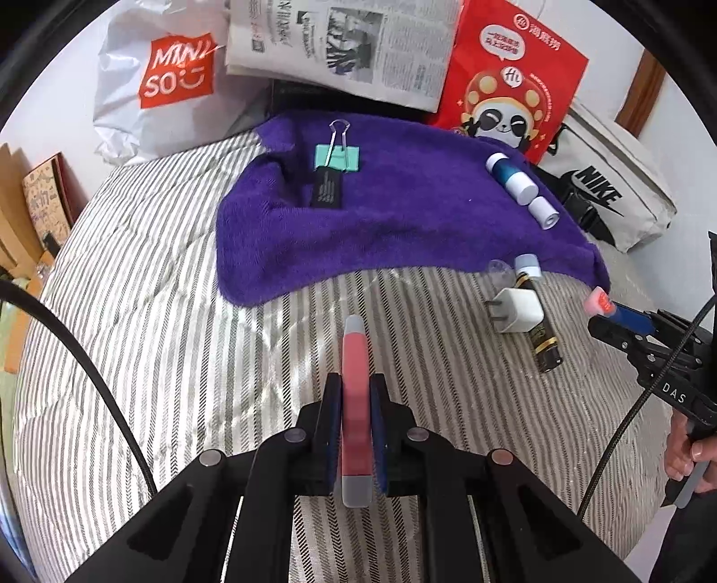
### Depth check: is the striped bedspread seen at (179, 337) in front of the pink tube seen at (356, 359) from the camera's point of view?
no

### Depth check: is the spot at pixel (424, 92) in front of the spot at pixel (459, 434) from the camera's point of view?
no

### Depth check: is the spot at pixel (422, 335) in front of the spot at pixel (231, 439) from the camera's point of view?
no

### Depth check: is the spot at pixel (344, 351) in front of the spot at pixel (368, 332) from the camera's point of view?
yes

### what depth is the spot at pixel (393, 367) at
A rough figure will do.
15 cm

### Distance between the spot at pixel (393, 367) and the spot at pixel (344, 351) please
A rough figure will do.
4 cm

